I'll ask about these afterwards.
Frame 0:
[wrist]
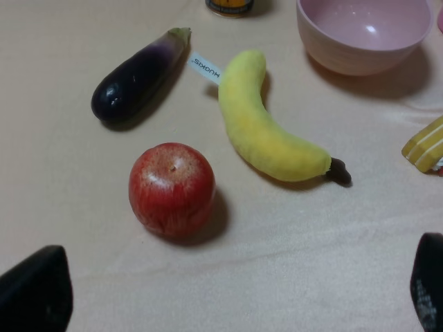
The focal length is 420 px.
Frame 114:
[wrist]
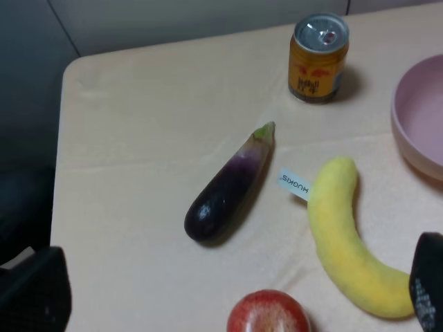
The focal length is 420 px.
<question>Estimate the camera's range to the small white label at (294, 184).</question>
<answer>41.4cm</answer>
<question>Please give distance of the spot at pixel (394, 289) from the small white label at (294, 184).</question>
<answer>12.8cm</answer>
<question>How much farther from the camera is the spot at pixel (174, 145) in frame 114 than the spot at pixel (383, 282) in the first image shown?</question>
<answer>12.4cm</answer>
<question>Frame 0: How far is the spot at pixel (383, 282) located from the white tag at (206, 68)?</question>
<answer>26.7cm</answer>
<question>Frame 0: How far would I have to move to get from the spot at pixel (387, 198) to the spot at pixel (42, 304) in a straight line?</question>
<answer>36.6cm</answer>
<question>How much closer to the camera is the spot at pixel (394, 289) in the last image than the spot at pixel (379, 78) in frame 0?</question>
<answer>13.7cm</answer>
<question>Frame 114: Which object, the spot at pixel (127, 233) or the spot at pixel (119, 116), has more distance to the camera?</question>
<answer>the spot at pixel (119, 116)</answer>
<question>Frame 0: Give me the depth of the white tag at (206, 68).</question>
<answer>44.1cm</answer>
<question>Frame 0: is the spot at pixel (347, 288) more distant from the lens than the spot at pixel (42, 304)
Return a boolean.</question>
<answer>true</answer>
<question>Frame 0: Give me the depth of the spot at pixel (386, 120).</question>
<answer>45.9cm</answer>
